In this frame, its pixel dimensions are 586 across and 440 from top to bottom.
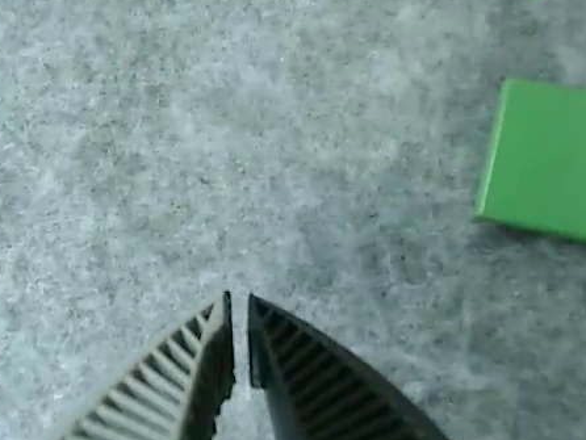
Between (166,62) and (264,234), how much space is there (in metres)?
0.054

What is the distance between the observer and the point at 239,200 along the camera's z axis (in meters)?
0.154

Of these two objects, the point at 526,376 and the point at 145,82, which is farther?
the point at 145,82

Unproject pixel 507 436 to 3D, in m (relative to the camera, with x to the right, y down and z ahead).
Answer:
(0.050, 0.051, 0.138)

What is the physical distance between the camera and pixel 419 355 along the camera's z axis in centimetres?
14.3

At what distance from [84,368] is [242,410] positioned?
45 mm

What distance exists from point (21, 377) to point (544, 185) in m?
0.143

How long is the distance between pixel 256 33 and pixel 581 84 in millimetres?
81

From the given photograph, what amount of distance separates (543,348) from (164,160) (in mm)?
106

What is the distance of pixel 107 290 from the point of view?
0.159 metres

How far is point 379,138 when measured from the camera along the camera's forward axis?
0.150 metres

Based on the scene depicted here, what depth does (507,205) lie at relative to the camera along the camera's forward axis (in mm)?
136

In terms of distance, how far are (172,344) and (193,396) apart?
0.015 m

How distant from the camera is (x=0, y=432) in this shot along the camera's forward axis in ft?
0.527

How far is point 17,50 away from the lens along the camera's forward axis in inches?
6.65

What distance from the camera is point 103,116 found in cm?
16.3

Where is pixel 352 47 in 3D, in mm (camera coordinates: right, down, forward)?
(15, -44, 153)

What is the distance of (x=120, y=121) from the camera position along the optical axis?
0.531 feet

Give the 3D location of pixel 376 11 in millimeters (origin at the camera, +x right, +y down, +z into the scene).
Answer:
(21, -53, 152)
